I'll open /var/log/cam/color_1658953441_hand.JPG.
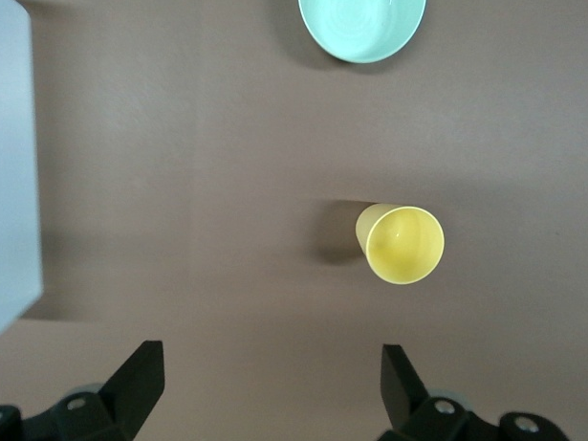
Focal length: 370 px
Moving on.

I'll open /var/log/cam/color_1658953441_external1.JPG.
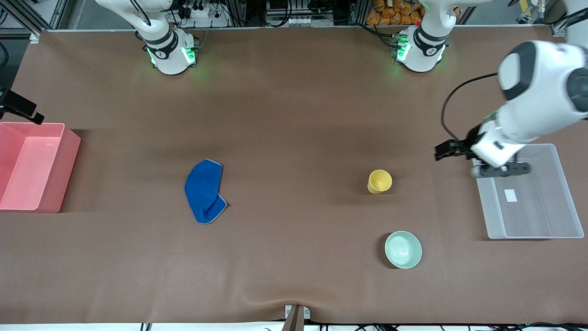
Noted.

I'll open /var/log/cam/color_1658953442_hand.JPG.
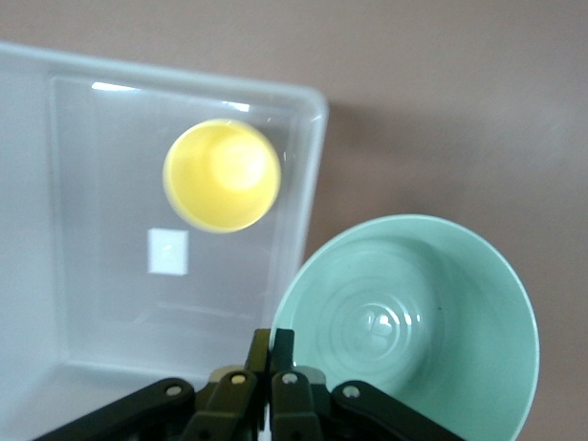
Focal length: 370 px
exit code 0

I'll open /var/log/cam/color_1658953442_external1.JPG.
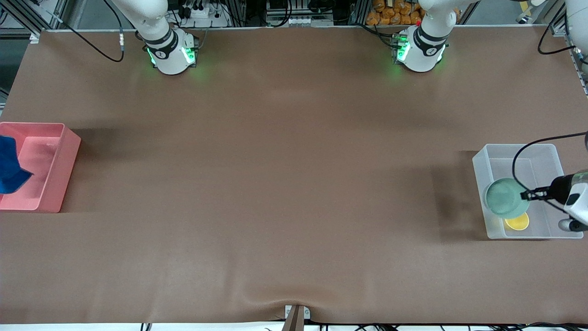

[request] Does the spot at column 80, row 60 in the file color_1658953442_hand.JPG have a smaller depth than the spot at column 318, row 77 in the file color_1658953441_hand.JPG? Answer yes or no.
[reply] Yes.
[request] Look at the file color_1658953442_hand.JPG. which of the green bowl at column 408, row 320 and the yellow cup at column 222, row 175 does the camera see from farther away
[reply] The yellow cup.
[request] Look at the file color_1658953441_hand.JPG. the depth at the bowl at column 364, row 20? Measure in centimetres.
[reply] 38.4 centimeters.
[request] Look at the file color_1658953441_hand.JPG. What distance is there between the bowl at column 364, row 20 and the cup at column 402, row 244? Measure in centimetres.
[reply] 24.1 centimeters.
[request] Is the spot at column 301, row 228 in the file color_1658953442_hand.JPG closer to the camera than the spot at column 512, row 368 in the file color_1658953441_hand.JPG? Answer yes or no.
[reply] Yes.
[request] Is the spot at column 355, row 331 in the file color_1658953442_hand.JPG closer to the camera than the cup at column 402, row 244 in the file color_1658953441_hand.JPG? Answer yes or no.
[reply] Yes.
